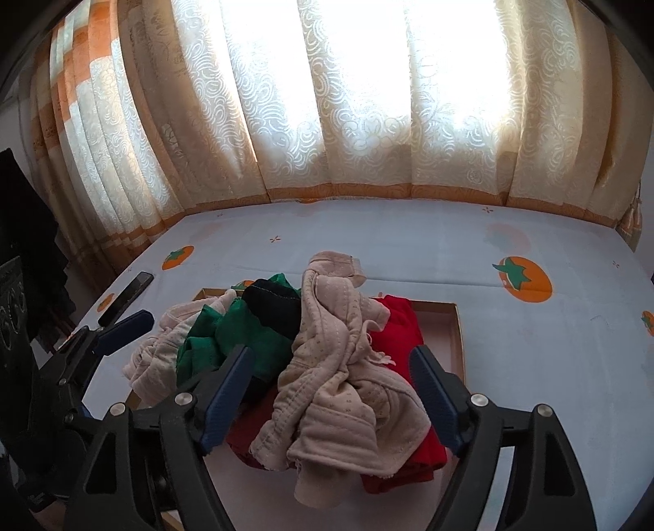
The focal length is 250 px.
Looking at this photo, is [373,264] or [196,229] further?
[196,229]

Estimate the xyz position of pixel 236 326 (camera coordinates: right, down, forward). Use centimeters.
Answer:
(-6.2, 3.1, 15.8)

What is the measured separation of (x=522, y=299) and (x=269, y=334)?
25.9cm

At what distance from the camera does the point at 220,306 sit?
24.5 centimetres

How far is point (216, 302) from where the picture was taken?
0.805 ft

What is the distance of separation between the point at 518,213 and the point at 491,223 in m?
0.082

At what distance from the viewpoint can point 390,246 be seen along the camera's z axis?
1.109ft

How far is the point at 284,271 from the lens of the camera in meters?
0.339

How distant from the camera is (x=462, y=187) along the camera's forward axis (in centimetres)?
37.9

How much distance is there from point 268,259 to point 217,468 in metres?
0.288

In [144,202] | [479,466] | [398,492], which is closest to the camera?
[479,466]

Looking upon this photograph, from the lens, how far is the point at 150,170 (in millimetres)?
545

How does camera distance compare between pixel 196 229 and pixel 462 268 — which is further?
pixel 196 229

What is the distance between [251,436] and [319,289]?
10.9 cm

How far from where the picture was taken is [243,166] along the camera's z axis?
1.596 ft

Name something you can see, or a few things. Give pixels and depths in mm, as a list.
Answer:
- bed sheet (409, 253): 317 mm

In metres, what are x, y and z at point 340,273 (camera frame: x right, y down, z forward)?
(0.007, -0.005, 0.174)

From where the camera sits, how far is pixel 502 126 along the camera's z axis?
0.899ft
